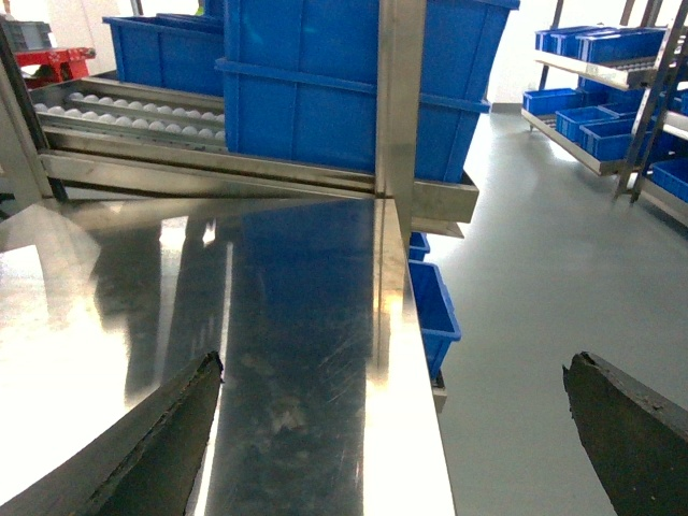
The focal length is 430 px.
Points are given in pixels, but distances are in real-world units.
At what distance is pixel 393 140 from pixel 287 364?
0.444 m

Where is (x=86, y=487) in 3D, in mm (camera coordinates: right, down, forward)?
(-39, 33, 63)

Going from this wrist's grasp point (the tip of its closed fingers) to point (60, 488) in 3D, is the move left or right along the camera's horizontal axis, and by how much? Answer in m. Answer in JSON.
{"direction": "left", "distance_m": 0.052}

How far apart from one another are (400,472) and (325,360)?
0.129 metres

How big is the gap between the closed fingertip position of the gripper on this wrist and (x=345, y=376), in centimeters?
29.2

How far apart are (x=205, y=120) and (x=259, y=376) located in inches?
34.08

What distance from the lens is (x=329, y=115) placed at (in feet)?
2.545

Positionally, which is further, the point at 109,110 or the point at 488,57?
the point at 109,110

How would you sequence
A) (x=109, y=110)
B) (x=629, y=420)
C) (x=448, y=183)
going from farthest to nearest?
(x=109, y=110)
(x=448, y=183)
(x=629, y=420)

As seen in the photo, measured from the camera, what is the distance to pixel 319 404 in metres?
0.355

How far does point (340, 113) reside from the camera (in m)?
0.772

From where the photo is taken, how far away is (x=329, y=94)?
756 millimetres

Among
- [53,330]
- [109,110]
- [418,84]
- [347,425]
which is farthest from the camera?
[109,110]

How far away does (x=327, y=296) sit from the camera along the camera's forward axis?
1.620ft

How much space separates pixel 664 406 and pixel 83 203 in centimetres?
84.2

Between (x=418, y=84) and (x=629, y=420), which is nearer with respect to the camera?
(x=629, y=420)

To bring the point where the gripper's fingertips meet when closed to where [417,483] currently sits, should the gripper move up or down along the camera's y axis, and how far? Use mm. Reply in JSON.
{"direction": "down", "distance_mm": 127}

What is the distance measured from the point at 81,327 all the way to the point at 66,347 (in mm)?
31

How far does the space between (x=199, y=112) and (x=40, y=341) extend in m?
0.865

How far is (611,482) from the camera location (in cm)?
8.9

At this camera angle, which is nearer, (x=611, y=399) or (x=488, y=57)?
(x=611, y=399)

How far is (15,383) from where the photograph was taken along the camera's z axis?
1.217 ft

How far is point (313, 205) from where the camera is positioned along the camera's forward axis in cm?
72.6

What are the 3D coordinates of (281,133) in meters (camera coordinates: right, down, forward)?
(-0.133, -0.246, 0.800)

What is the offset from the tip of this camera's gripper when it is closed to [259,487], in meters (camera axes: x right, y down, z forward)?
(-0.072, 0.129, 0.190)

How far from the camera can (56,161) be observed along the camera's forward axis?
0.730 meters

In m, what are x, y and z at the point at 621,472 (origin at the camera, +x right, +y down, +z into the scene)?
(0.052, 0.040, 0.083)
